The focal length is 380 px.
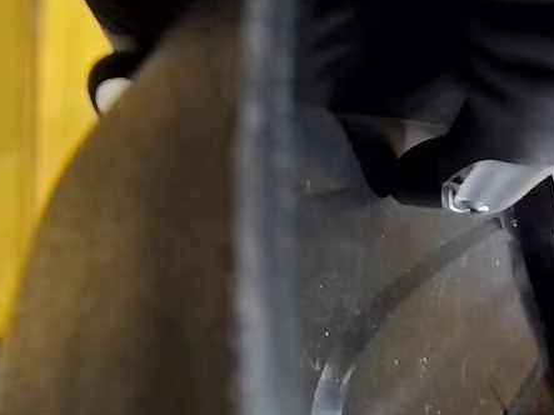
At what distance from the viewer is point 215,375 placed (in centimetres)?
4.5

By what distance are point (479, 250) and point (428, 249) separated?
31mm

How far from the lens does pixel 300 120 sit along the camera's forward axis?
0.253 ft

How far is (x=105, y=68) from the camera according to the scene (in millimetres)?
79

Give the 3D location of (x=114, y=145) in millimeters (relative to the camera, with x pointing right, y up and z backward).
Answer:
(-26, 10, -63)

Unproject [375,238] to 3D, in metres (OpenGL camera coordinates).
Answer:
(0.030, -0.009, -0.113)

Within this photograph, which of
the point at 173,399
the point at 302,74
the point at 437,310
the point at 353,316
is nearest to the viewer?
the point at 173,399

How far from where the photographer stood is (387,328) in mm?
131

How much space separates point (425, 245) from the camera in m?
0.13

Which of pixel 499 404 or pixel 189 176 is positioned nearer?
pixel 189 176

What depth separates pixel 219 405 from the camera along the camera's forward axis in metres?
0.04

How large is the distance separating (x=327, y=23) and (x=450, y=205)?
5.0 centimetres

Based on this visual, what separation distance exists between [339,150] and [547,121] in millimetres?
43

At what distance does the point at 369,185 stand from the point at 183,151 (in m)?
0.06

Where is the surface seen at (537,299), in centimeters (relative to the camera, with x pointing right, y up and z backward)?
(12.2, -4.3, -16.7)

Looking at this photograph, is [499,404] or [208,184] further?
[499,404]

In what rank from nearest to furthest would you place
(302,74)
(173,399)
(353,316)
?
(173,399) → (302,74) → (353,316)

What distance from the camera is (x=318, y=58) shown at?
0.07 meters

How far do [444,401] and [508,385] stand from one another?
0.04 m

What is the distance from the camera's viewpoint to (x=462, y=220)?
14.3 cm

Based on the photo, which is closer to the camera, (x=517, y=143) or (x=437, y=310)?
(x=517, y=143)

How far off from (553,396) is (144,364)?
0.19 metres

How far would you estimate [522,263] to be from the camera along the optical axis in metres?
0.17
